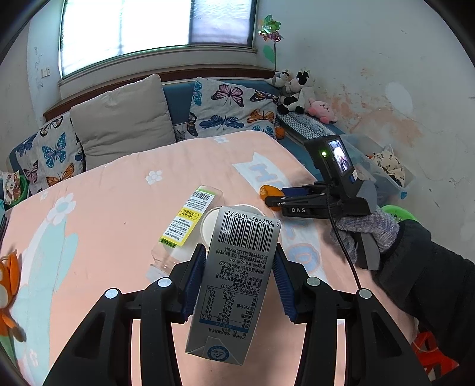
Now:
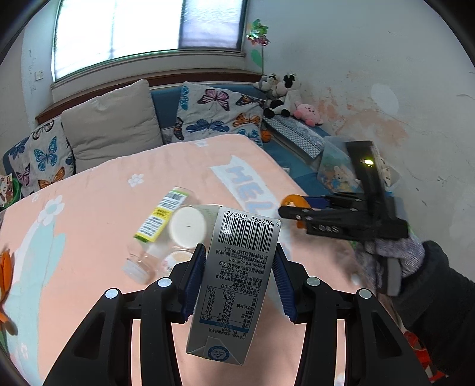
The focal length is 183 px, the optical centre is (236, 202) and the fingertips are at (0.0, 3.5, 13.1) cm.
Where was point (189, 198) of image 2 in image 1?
[217, 198]
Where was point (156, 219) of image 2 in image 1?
[183, 221]
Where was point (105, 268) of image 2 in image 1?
[123, 273]
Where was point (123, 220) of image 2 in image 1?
[142, 221]
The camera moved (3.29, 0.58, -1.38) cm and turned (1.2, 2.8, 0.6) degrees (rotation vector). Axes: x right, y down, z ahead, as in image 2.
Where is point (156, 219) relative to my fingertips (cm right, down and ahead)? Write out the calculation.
Match in image 1: (183, 221)
Lens distortion: too large to triangulate
Estimated depth ≈ 24.1 cm
Right of the camera ≈ -11.4 cm
Down from the camera ≈ 2.5 cm
Offset = (right, down, depth) − fingertips = (-11.4, 2.5, 24.1) − (0.0, 3.5, 13.1) = (-11.4, -1.0, 11.0) cm
Between the fingers? no
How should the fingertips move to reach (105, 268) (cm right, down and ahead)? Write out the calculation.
Match in image 1: (123, 273)
Lens distortion: too large to triangulate
Estimated depth ≈ 22.3 cm
Right of the camera ≈ -21.0 cm
Down from the camera ≈ 10.7 cm
Offset = (right, down, depth) − fingertips = (-21.0, 10.7, 22.3) − (0.0, 3.5, 13.1) = (-21.0, 7.2, 9.2) cm
Between the fingers? no
